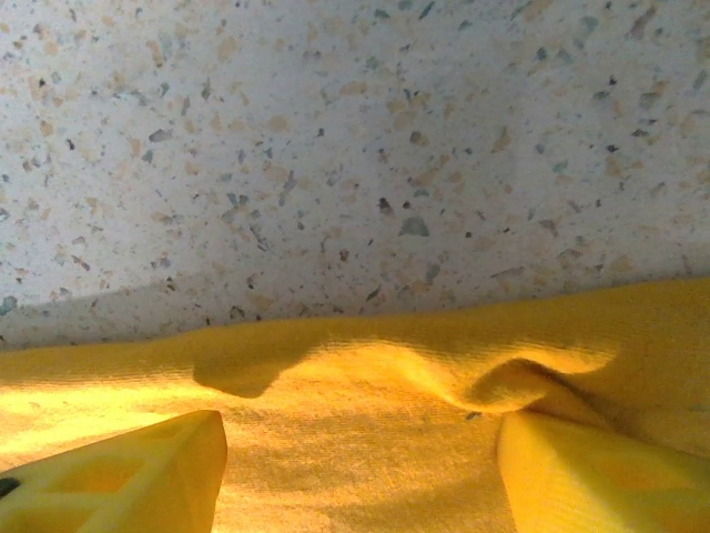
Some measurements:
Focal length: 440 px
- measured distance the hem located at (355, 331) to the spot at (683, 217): 6.3 cm.
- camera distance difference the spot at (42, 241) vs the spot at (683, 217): 2.3 cm.
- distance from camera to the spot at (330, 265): 8.9 cm.
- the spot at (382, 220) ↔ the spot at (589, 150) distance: 3.9 cm.
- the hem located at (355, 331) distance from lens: 8.6 cm.
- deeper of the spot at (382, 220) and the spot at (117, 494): The spot at (382, 220).
